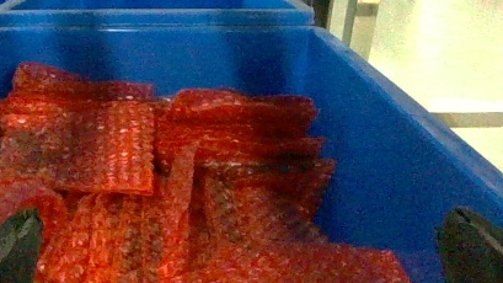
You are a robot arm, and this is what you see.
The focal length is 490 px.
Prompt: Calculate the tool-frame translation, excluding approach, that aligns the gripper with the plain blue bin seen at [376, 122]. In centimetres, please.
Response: Move the gripper 11.6 centimetres right and 10.7 centimetres down.

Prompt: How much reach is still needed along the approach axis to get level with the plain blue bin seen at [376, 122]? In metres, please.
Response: Something like 0.216 metres.

